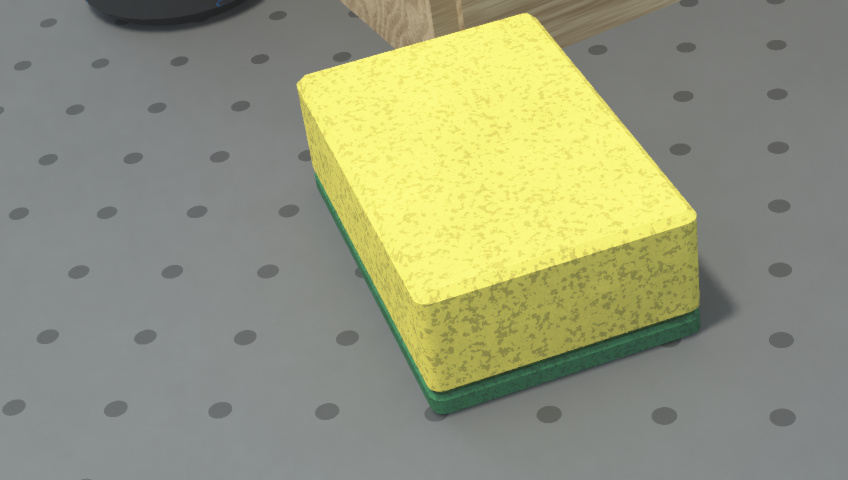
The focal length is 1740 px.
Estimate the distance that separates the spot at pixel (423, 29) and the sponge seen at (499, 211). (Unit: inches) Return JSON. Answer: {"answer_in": 4.7}
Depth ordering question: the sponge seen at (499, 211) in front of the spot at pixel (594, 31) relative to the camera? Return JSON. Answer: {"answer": true}
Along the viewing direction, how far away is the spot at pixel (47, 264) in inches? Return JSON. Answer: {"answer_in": 18.2}
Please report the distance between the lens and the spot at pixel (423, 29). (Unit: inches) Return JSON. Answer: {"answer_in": 19.8}
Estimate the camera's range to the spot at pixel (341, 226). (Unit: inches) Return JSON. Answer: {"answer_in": 17.8}
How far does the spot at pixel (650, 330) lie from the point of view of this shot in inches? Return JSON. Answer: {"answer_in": 15.9}
